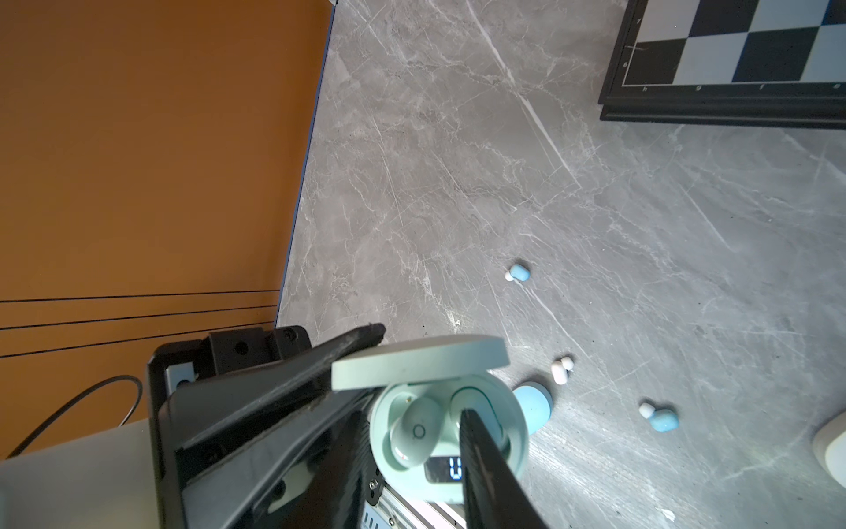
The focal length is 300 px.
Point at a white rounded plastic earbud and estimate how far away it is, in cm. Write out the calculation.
Pixel: (415, 430)
Edge pixels: (397, 419), (436, 444)
Size in the image = sqrt((436 - 397)**2 + (444 - 419)**2) = 46 px
Actual size ~ 1.5 cm
Depth = focal length * actual size / size in the image = 300 * 1.5 / 46 = 9.8 cm
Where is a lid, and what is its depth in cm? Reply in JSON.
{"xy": [439, 357], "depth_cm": 8.0}
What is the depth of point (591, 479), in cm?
29.8
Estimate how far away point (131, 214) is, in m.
0.460
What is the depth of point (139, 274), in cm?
48.5
